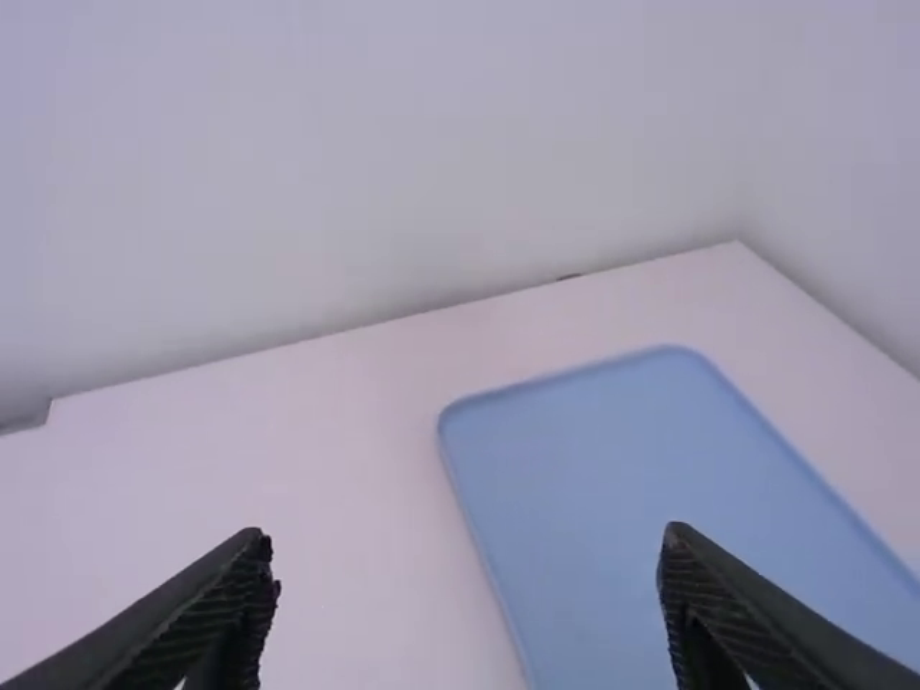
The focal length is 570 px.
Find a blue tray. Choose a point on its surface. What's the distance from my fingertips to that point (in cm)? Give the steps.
Where the fingertips would meet: pixel (465, 558), depth ≈ 9.5 cm
Blue tray: pixel (618, 462), depth ≈ 46.2 cm
Forward = object depth − fingertip depth = 46.2 − 9.5 = 36.7 cm
Right of the fingertips ≈ 12.8 cm
Down from the fingertips ≈ 5.6 cm
Distance = √(forward² + right² + down²) = √(36.7² + 12.8² + 5.6²) = 39.3 cm
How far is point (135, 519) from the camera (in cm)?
42.9
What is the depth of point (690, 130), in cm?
59.0
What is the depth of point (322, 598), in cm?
38.4
